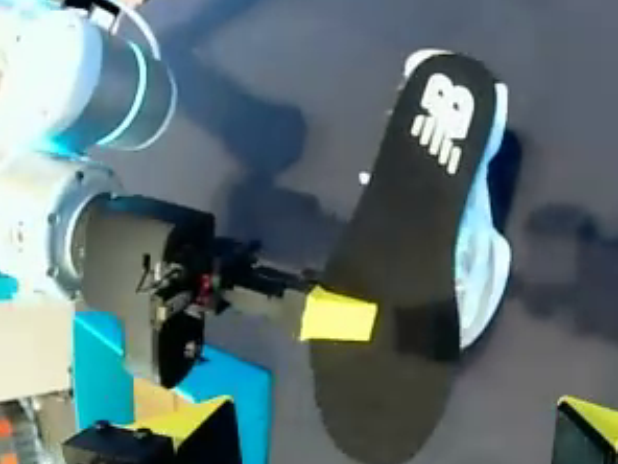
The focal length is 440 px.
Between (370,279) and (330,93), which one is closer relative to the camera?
(370,279)

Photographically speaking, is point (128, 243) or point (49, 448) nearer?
point (128, 243)

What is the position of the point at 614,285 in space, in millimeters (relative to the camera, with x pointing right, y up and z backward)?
(288, -51, -346)

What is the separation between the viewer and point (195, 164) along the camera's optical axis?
706 mm

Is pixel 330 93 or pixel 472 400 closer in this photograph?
pixel 472 400

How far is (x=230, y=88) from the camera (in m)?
0.666

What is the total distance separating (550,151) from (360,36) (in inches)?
11.17

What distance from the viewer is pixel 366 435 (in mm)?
248

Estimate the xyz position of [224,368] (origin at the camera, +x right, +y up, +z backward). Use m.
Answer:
(-0.123, -0.187, -0.589)

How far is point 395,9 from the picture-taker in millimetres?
500

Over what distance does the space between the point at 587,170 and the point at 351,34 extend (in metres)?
0.341

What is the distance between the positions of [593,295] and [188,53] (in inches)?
29.20

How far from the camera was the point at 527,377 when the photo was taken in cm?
39.3

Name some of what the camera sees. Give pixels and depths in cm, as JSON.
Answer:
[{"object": "shoe", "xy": [485, 274], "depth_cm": 38.2}, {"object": "insole", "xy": [406, 251], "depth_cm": 23.4}]

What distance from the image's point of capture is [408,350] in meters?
0.236

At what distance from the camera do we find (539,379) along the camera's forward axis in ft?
1.263

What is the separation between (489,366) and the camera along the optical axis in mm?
417

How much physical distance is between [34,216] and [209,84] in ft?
1.667
